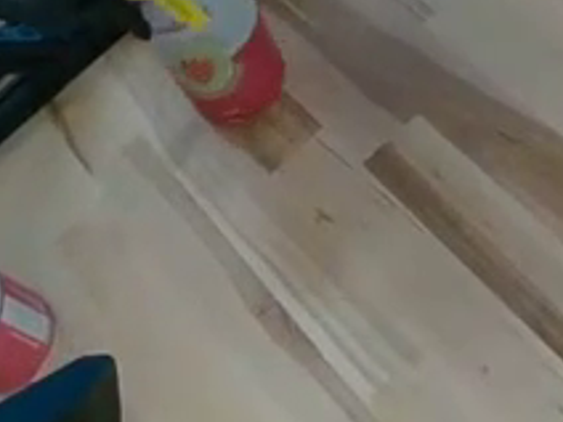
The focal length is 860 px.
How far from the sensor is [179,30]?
46.1 centimetres

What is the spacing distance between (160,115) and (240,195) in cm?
9.6

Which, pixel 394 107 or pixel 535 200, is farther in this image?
pixel 394 107

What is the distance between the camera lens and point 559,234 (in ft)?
1.432

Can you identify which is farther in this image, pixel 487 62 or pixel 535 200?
pixel 487 62

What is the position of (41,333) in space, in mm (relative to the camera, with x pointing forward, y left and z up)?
(517, 141, -73)

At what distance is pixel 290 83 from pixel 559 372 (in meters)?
0.251

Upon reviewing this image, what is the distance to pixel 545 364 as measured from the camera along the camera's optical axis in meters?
0.408

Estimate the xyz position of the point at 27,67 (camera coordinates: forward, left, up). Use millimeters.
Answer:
(608, 173, 98)

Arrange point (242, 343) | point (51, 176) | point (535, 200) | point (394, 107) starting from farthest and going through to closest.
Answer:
point (51, 176) → point (394, 107) → point (242, 343) → point (535, 200)

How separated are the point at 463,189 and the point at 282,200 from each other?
109 millimetres

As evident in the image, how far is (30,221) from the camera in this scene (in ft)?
1.926

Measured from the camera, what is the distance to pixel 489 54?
503 mm

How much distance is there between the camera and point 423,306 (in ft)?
1.469

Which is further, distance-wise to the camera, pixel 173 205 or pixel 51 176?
pixel 51 176

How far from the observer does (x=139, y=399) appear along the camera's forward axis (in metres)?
0.491

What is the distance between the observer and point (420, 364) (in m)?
0.434

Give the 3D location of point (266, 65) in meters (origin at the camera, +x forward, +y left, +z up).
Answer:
(0.522, 0.007, 0.087)

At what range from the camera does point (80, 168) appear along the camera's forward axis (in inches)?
23.27

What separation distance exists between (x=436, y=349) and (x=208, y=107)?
21.0 centimetres

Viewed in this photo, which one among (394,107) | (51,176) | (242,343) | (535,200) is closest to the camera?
(535,200)

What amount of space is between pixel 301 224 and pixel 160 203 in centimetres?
10.0

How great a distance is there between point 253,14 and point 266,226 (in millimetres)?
122
